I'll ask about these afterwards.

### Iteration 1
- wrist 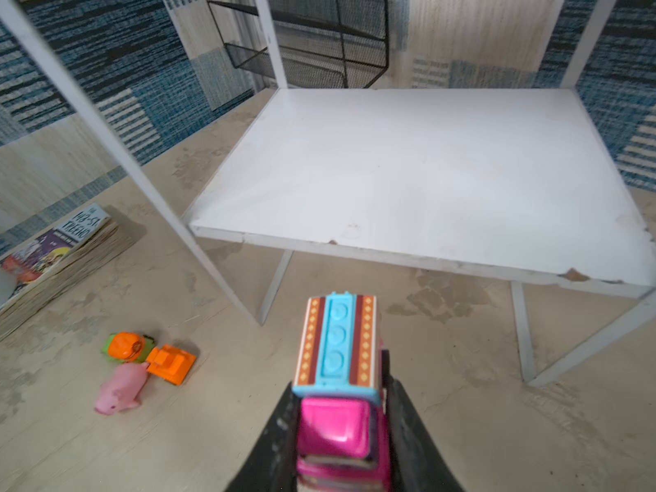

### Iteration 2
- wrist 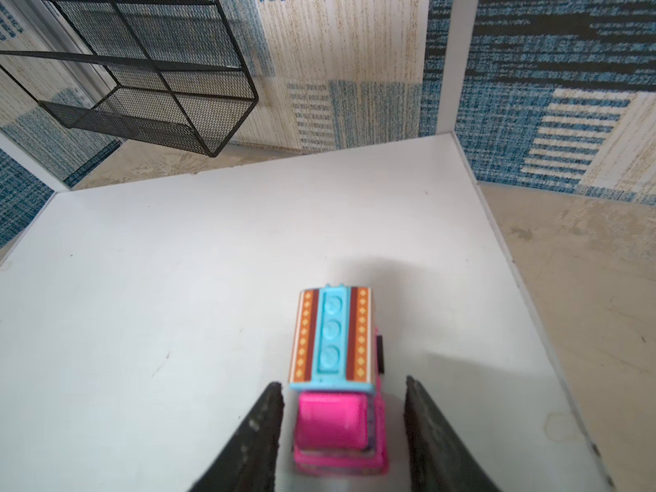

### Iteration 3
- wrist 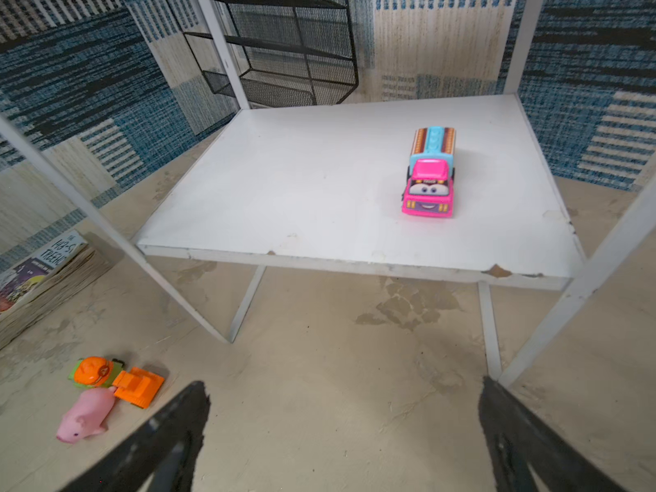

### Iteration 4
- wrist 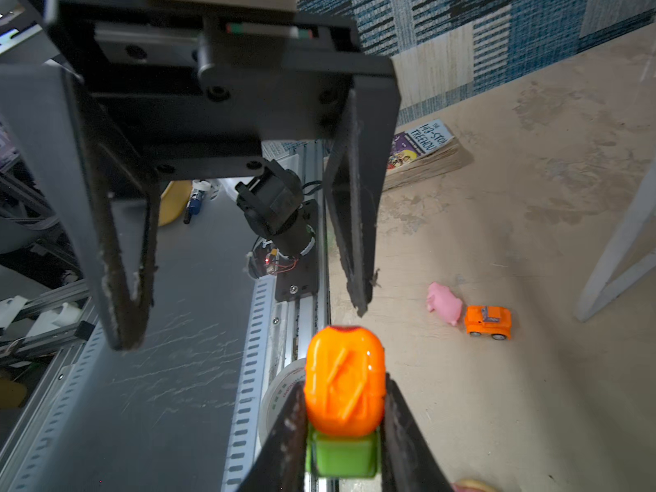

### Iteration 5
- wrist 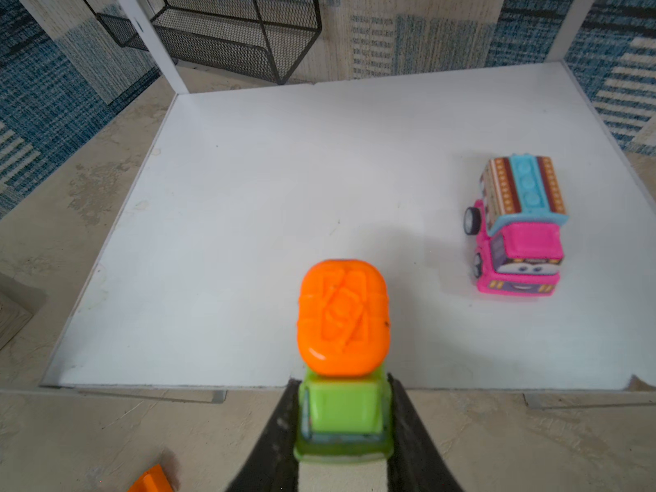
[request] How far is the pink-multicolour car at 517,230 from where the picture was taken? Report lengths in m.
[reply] 0.100
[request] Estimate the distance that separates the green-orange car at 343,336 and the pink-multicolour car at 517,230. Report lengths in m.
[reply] 0.079
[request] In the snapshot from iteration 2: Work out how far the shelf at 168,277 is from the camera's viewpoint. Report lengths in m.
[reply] 0.154
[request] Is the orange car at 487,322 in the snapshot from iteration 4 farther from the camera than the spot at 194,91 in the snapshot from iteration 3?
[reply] no
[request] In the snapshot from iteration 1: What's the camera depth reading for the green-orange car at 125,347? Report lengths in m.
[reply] 0.303
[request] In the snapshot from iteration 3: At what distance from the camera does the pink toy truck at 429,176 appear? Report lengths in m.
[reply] 0.155
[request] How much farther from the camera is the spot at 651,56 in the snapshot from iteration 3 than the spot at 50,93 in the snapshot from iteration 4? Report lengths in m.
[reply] 0.213
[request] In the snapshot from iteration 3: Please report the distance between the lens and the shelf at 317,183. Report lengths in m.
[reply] 0.216
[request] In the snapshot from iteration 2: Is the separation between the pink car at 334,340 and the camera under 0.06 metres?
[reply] no
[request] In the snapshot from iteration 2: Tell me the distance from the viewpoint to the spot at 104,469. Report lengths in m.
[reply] 0.108
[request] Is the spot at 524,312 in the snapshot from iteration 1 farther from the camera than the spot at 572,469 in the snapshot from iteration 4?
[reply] yes
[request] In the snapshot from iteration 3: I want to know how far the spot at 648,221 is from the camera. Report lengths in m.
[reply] 0.092
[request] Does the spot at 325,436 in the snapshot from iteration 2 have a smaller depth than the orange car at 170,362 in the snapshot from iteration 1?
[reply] yes
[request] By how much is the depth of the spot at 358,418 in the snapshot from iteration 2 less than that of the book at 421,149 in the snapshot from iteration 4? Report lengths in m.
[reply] 0.396
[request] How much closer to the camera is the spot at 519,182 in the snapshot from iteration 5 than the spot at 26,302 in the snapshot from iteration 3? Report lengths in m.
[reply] 0.286
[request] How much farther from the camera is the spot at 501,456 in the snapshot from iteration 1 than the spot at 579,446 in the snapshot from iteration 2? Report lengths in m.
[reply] 0.141
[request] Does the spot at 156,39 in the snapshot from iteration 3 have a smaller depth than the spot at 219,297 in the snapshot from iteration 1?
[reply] no
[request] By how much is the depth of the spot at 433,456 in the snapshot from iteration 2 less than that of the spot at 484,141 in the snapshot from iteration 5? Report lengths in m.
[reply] 0.095
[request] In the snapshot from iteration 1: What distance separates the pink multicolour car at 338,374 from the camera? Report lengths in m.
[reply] 0.079
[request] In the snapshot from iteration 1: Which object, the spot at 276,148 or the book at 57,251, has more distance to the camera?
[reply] book at 57,251
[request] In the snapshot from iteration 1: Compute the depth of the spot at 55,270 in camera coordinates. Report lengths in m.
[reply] 0.389
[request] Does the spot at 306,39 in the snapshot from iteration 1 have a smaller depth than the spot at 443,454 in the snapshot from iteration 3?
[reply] no
